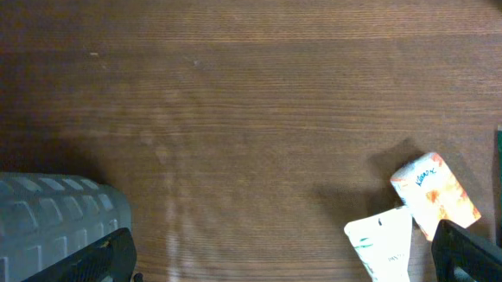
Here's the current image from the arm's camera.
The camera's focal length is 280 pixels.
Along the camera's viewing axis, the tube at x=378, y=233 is 26.5 cm out.
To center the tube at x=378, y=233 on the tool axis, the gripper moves 9.7 cm right and 12.1 cm down.
